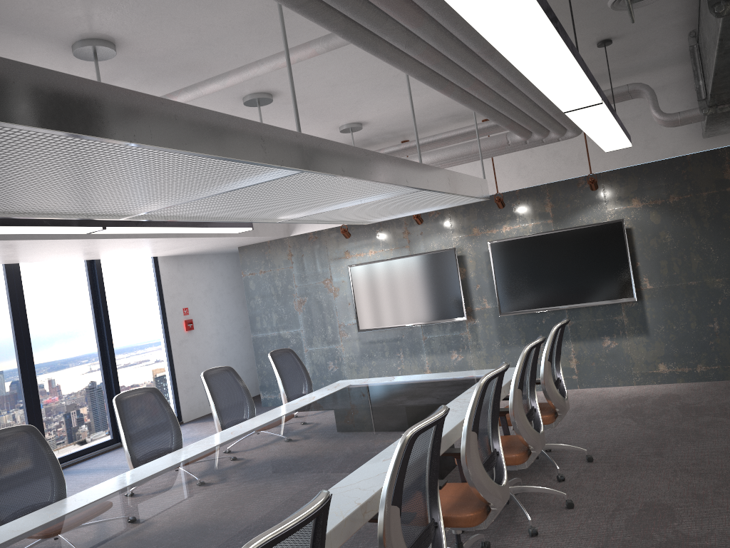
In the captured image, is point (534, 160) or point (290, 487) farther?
point (534, 160)

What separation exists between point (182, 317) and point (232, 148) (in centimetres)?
765

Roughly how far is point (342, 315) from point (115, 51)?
229 inches

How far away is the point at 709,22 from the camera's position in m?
3.79

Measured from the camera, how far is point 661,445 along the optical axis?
5171 mm

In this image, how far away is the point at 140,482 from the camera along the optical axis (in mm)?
3673

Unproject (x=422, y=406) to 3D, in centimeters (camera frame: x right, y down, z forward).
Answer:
(41, 95, 456)

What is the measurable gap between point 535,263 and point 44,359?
20.2 ft

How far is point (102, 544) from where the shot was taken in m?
2.75

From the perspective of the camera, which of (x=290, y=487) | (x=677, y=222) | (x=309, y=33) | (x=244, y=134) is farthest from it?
(x=677, y=222)

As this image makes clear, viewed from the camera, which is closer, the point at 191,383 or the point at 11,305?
the point at 11,305

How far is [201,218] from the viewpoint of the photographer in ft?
14.5

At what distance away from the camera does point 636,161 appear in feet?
23.9

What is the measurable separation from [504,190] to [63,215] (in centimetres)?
572

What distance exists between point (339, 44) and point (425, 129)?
3.76m

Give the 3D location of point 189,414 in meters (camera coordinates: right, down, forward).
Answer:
(-2.70, 2.16, 9.71)

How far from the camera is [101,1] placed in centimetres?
329

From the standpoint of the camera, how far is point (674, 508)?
3.96 meters

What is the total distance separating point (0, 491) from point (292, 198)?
2.41 m

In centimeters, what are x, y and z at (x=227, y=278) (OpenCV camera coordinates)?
(-239, 8, 1094)

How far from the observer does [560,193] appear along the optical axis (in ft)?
25.2

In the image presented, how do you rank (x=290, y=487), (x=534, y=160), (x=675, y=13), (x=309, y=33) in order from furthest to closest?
(x=534, y=160)
(x=675, y=13)
(x=309, y=33)
(x=290, y=487)

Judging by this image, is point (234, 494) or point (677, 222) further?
point (677, 222)
